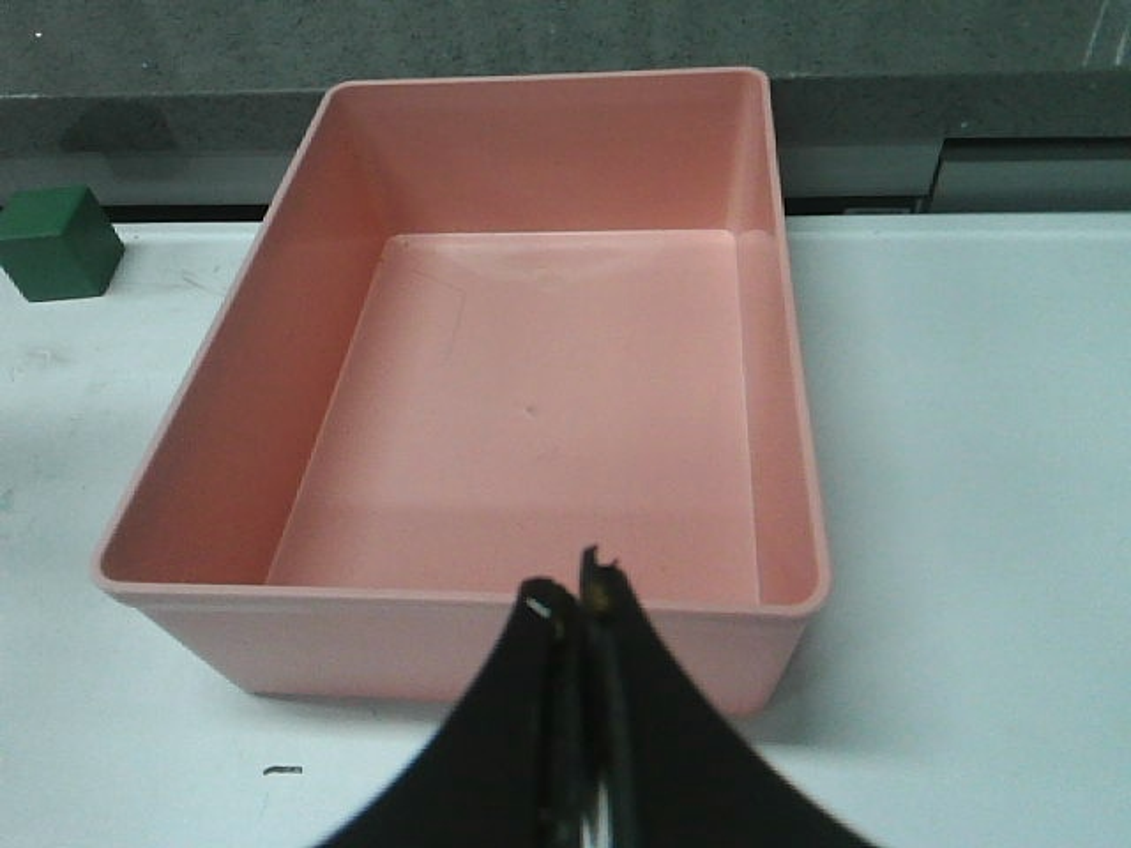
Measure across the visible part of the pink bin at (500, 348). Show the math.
Physical span ≈ 23.5 cm
Edges: (182, 390), (803, 390)
Span in the image = 803 - 182 = 621 px
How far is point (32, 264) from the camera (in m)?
0.522
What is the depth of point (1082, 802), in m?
0.308
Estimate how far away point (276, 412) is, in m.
0.407
